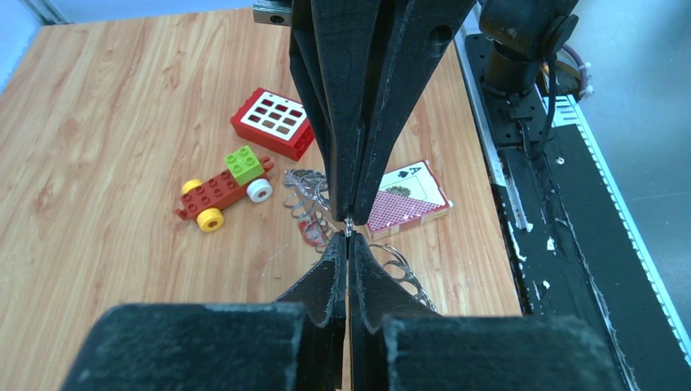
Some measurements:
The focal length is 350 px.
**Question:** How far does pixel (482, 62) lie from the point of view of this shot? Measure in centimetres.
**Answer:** 48.5 cm

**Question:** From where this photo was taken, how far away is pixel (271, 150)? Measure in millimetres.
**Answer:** 449 mm

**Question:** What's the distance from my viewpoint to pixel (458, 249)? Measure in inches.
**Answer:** 14.6 in

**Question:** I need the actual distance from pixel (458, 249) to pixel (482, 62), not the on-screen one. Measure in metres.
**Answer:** 0.277 m

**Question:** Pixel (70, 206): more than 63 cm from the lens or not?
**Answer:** no

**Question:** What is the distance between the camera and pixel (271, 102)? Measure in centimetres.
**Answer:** 44.7 cm

